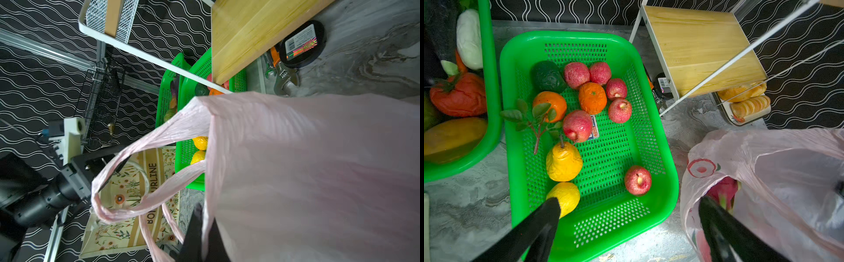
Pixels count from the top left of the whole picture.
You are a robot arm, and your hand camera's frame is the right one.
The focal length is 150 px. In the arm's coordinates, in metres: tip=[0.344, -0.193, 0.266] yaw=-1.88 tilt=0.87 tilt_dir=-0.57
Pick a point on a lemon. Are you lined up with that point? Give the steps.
Lemon: at (566, 196)
Going straight down, the gripper lands at: (594, 189)
Gap right in the picture ~ -0.053 m
Gap up in the picture ~ -0.005 m
Picture right, in the arm's axes = (cos(yaw), sin(yaw)) = (cos(-1.88), sin(-1.88)) = (-0.304, -0.953)
Picture up, in the arm's axes = (-sin(yaw), cos(yaw)) = (0.953, -0.304)
Move = gap right * picture right + gap up * picture up = -0.053 * (-0.304, -0.953) + (-0.005) * (0.953, -0.304) = (0.011, 0.052) m
Target = tip + move = (0.344, -0.193) + (0.011, 0.052) = (0.355, -0.141) m
Distance to move = sqrt(0.011**2 + 0.052**2) = 0.053 m
Lined up (within 0.02 m)? 0.053 >= 0.02, so no
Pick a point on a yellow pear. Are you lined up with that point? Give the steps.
Yellow pear: at (563, 161)
Going straight down, the gripper lands at: (594, 189)
Gap right in the picture ~ -0.061 m
Gap up in the picture ~ 0.047 m
Picture right, in the arm's axes = (cos(yaw), sin(yaw)) = (cos(-1.88), sin(-1.88)) = (-0.304, -0.953)
Picture up, in the arm's axes = (-sin(yaw), cos(yaw)) = (0.953, -0.304)
Move = gap right * picture right + gap up * picture up = -0.061 * (-0.304, -0.953) + 0.047 * (0.953, -0.304) = (0.063, 0.044) m
Target = tip + move = (0.344, -0.193) + (0.063, 0.044) = (0.407, -0.149) m
Distance to move = sqrt(0.063**2 + 0.044**2) = 0.077 m
Lined up (within 0.02 m)? 0.077 >= 0.02, so no
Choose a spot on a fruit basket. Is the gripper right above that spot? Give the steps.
Fruit basket: at (669, 158)
Going straight down, the gripper lands at: (594, 189)
Gap right in the picture ~ 0.134 m
Gap up in the picture ~ 0.055 m
Picture right, in the arm's axes = (cos(yaw), sin(yaw)) = (cos(-1.88), sin(-1.88)) = (-0.304, -0.953)
Picture up, in the arm's axes = (-sin(yaw), cos(yaw)) = (0.953, -0.304)
Move = gap right * picture right + gap up * picture up = 0.134 * (-0.304, -0.953) + 0.055 * (0.953, -0.304) = (0.012, -0.144) m
Target = tip + move = (0.344, -0.193) + (0.012, -0.144) = (0.356, -0.337) m
Distance to move = sqrt(0.012**2 + (-0.144)**2) = 0.144 m
Lined up (within 0.02 m)? 0.144 >= 0.02, so no
